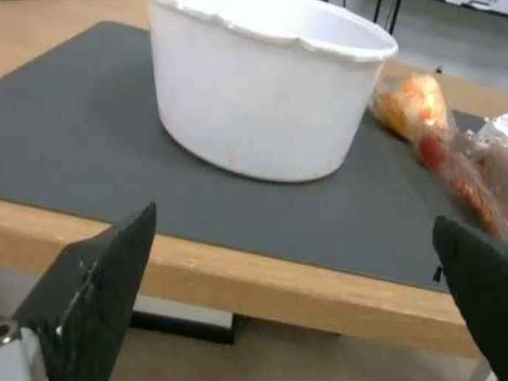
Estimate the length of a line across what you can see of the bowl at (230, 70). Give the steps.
Actual span ≈ 18.1 cm
Endpoints: (151, 44), (362, 115)
Apparent span = √((362 − 151)² + (115 − 44)²) = 223 px
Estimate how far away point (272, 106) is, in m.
0.269
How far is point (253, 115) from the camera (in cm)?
27.4
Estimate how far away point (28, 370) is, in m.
0.068
